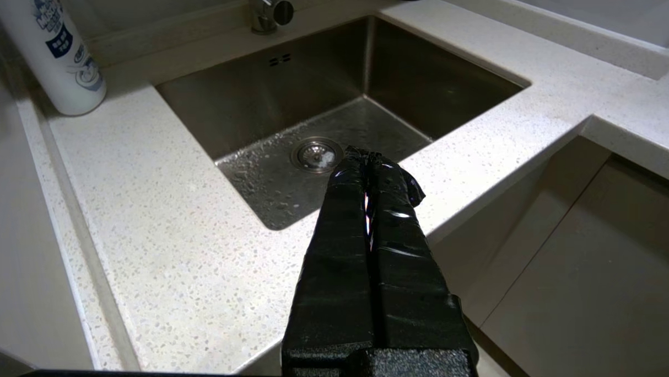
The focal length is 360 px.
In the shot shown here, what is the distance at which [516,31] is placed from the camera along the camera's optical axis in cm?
72.1

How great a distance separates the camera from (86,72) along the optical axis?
50.1cm

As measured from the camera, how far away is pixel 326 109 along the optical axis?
0.884m

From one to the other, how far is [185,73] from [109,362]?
0.492 metres

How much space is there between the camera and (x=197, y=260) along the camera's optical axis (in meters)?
0.357

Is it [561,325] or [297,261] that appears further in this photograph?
[561,325]

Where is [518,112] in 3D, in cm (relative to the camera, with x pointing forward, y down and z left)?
(53.5, -11.2, -27.1)

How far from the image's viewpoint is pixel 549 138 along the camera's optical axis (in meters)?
0.493

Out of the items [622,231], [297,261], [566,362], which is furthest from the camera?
[566,362]

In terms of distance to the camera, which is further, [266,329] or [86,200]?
[86,200]

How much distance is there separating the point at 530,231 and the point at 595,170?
0.202m

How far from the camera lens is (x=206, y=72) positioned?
63.8 cm

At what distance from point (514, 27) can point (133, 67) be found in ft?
2.391

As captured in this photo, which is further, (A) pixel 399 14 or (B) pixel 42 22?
(A) pixel 399 14

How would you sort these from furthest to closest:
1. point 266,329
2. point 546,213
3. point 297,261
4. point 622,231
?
point 546,213 → point 622,231 → point 297,261 → point 266,329

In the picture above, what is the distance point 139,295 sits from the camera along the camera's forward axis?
330 mm

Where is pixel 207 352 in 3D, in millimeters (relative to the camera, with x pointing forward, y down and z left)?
(292, 136, 105)

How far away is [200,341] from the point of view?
0.982ft

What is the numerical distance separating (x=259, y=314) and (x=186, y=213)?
153mm

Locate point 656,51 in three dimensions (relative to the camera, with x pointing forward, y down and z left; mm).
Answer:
(589, -221, -519)

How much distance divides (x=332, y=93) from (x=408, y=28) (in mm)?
221

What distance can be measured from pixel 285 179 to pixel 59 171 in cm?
39.6

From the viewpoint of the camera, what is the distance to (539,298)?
0.816m
